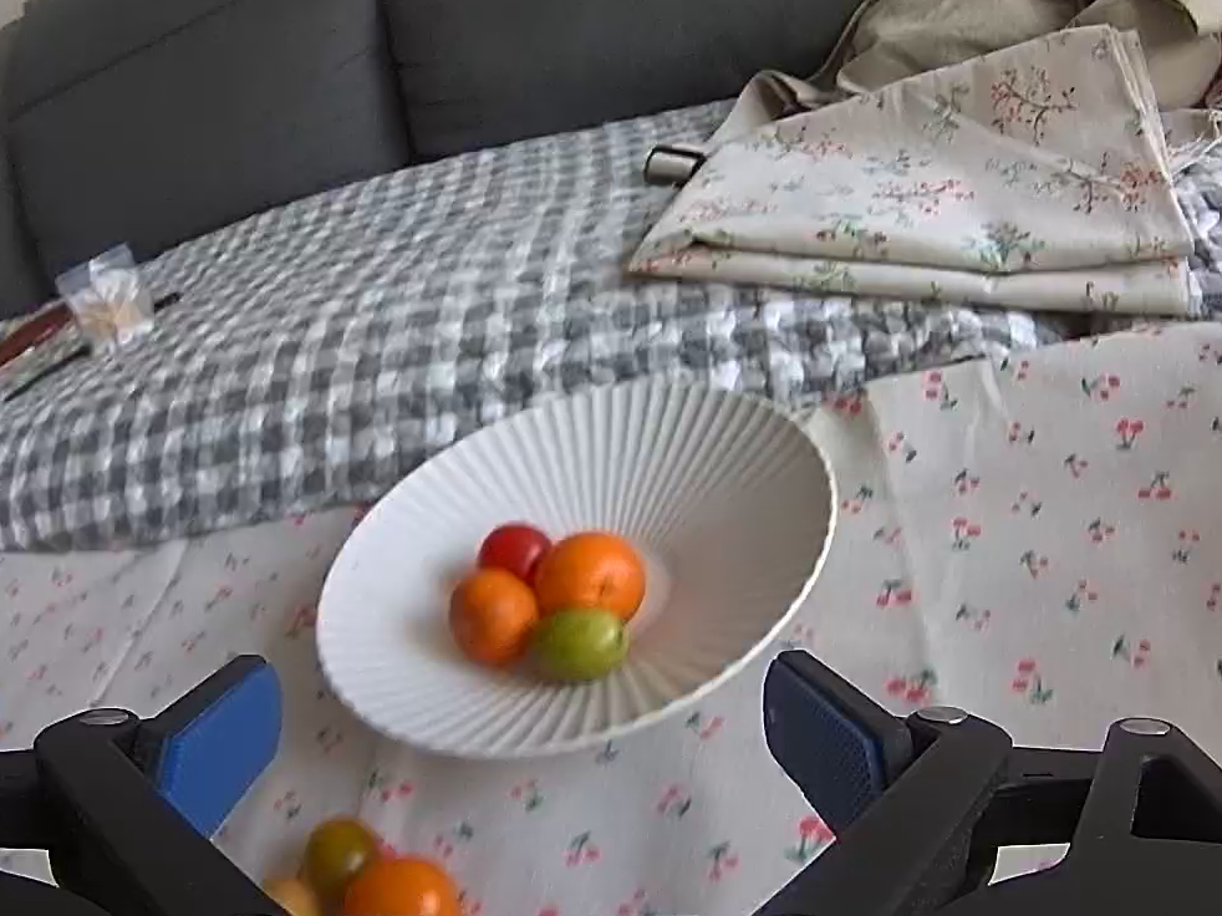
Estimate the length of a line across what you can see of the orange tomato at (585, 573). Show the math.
Physical size: about 4.2 cm
Edge pixels: (536, 568), (645, 580)
Size in the image = sqrt((645 - 536)^2 + (580 - 568)^2) = 110 px
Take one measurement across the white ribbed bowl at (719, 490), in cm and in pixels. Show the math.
Physical size: about 21.0 cm
Edge pixels: (325, 670), (830, 472)
Size in the image = sqrt((830 - 325)^2 + (670 - 472)^2) = 542 px
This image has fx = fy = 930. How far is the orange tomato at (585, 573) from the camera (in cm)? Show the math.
Depth = focal length * physical size / size in the image = 930 * 4.2 / 110 = 35.5 cm
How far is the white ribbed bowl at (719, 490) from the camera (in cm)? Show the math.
Depth = focal length * physical size / size in the image = 930 * 21.0 / 542 = 36.0 cm
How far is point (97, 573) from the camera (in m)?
0.556
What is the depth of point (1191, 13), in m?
0.392
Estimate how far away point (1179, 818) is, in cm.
6.9
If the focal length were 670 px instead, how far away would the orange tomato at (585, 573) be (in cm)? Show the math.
Depth = focal length * physical size / size in the image = 670 * 4.2 / 110 = 25.6 cm
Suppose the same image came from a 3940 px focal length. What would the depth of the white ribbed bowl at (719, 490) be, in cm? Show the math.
Depth = focal length * physical size / size in the image = 3940 * 21.0 / 542 = 152.7 cm
